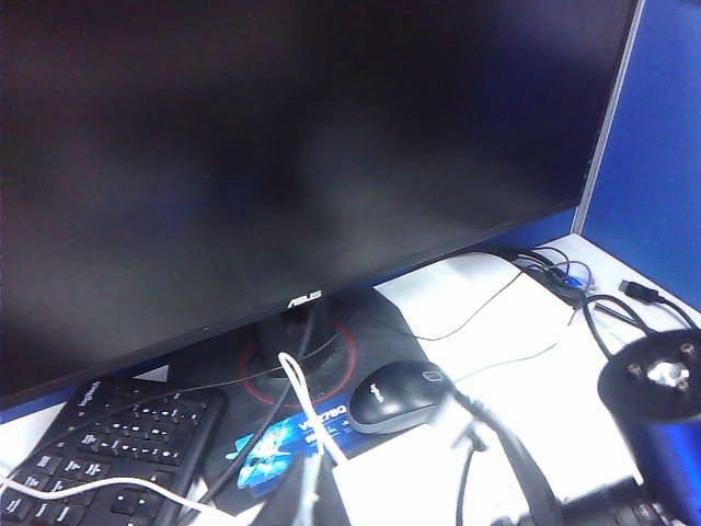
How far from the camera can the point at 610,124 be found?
66.0 centimetres

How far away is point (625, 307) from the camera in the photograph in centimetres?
62.8

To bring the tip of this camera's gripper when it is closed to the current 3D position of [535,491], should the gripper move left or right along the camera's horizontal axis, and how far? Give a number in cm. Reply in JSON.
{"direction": "right", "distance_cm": 10.0}

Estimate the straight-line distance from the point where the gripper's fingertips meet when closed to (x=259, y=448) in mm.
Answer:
382

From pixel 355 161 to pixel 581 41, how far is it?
20.7 cm

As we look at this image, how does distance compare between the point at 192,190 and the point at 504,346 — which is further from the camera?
the point at 504,346

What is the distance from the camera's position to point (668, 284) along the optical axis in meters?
0.66

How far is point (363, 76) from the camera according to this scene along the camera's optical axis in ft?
1.08

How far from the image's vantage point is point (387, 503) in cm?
42.0

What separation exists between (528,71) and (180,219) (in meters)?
0.28

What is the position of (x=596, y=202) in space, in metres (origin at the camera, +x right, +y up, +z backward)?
(0.342, 0.090, -0.723)

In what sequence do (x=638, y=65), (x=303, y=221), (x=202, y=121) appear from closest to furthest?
(x=202, y=121), (x=303, y=221), (x=638, y=65)

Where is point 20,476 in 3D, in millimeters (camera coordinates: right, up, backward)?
(-285, -178, -416)

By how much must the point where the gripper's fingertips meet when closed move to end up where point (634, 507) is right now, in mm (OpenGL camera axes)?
(139, -77, -141)

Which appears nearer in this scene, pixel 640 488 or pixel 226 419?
pixel 640 488

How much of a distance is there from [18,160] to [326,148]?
0.18 meters

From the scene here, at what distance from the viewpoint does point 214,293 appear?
37.9 centimetres

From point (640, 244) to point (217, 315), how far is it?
57.6cm

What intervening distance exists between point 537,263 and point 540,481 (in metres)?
0.48

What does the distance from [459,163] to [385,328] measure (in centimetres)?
22.0

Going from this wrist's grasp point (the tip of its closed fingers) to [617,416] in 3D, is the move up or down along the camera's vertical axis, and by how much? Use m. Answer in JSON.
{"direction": "down", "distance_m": 0.029}

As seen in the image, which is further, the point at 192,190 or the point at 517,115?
the point at 517,115

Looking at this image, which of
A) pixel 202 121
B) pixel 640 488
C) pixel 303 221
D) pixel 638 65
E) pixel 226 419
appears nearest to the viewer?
pixel 640 488

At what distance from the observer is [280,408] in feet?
1.54

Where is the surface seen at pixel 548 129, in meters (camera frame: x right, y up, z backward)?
(0.165, 0.118, -0.437)

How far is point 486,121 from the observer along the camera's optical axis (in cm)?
40.0

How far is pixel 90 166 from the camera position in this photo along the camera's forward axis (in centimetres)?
28.5
